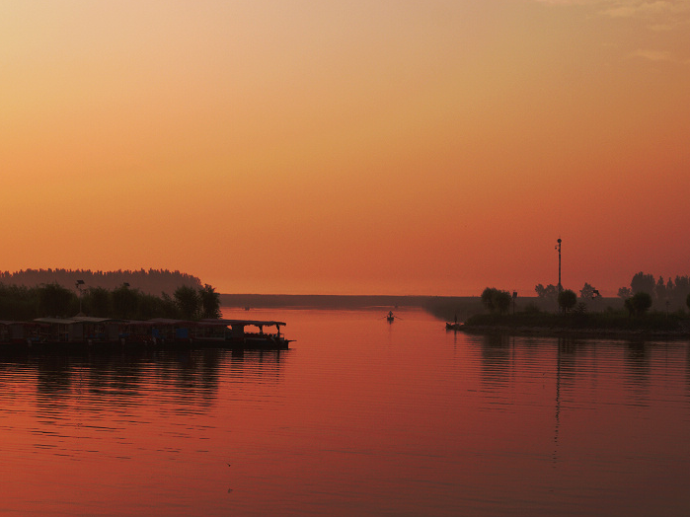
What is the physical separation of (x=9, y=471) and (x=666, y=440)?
3127cm

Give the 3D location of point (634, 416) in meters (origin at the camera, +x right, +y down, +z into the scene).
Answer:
(17.78, 9.76, 55.11)

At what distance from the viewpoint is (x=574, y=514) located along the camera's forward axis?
2896 cm

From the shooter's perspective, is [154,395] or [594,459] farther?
[154,395]

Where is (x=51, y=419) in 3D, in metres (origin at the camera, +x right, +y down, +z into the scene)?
(-16.47, 9.08, 50.23)

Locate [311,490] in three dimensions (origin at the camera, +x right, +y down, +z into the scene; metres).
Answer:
(-1.20, 8.33, 32.04)

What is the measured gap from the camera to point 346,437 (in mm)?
45260

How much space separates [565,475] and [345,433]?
13956 mm

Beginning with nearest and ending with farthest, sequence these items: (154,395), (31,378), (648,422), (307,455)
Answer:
(307,455) < (648,422) < (154,395) < (31,378)

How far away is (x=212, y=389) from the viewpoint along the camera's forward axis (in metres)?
70.9

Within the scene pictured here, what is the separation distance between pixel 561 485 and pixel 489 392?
1499 inches

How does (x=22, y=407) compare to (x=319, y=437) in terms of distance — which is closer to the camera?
(x=319, y=437)

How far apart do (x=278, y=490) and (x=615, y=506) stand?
38.1 feet

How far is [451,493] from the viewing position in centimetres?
3174

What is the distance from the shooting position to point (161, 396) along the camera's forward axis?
64050 millimetres

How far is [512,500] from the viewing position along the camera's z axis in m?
30.9

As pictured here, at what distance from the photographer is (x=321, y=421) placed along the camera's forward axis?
51.6 meters

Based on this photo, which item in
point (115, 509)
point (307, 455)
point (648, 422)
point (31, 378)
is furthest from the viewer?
point (31, 378)

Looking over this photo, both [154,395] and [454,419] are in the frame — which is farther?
[154,395]

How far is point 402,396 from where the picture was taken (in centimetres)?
6749

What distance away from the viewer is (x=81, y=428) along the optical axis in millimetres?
46613

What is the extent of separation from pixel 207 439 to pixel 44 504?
48.6 ft

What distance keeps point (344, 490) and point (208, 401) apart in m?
31.1
